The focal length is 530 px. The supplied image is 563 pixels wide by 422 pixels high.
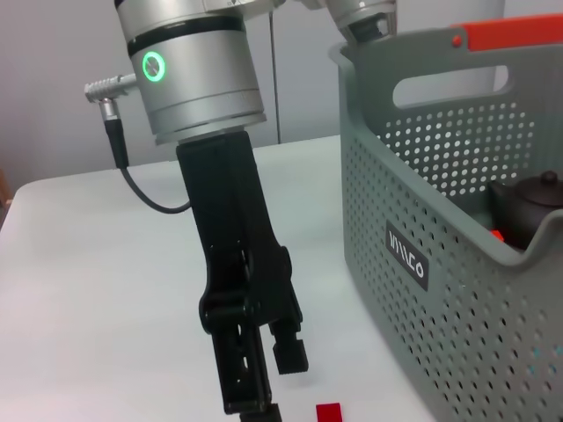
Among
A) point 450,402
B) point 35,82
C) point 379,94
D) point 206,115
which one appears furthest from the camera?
point 35,82

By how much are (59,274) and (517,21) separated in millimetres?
468

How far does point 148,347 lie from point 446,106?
0.33 metres

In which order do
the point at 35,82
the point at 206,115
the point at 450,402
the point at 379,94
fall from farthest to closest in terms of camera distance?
the point at 35,82
the point at 379,94
the point at 450,402
the point at 206,115

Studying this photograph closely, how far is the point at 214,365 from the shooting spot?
0.39 metres

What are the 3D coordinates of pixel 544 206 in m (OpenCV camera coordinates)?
(0.225, -0.007, 0.469)

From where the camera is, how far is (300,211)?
1.899 feet

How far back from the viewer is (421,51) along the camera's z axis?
0.45 metres

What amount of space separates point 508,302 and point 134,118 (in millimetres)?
624

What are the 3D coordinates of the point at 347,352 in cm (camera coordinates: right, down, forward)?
(4.5, 10.2, 39.4)

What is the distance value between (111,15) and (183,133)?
50.0 centimetres

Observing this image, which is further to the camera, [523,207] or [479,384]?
[523,207]

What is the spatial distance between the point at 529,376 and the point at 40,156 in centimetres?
70.0

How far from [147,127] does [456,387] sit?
1.935 feet

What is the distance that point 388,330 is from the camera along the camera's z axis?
38.0cm

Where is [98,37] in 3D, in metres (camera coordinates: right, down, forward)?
(-0.240, -0.226, 0.686)

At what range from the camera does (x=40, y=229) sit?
1.906 ft

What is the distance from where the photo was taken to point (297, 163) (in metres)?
0.69

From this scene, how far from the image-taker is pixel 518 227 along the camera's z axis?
1.570 ft

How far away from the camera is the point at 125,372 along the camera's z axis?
39.2 cm

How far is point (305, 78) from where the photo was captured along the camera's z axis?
773mm

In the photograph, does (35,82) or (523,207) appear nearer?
(523,207)

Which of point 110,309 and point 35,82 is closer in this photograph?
point 110,309
